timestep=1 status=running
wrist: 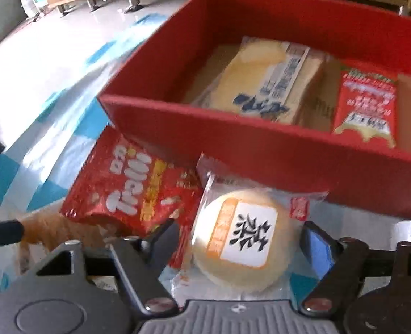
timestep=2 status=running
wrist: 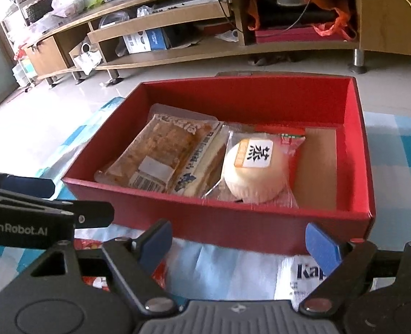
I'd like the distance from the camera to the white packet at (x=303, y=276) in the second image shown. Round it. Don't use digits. seven inches
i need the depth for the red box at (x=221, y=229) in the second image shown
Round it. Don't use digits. eight inches
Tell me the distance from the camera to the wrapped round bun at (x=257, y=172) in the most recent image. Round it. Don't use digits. nine inches
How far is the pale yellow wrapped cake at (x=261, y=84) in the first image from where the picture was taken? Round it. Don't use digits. nine inches
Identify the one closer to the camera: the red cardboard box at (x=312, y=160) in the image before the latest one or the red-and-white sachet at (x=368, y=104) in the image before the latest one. the red cardboard box
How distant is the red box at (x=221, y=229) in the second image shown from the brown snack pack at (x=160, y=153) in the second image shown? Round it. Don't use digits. five inches
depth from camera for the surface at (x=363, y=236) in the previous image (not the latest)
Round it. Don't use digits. six inches
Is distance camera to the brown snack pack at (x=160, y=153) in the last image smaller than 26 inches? yes
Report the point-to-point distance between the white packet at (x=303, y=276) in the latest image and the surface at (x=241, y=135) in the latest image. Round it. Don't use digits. five inches
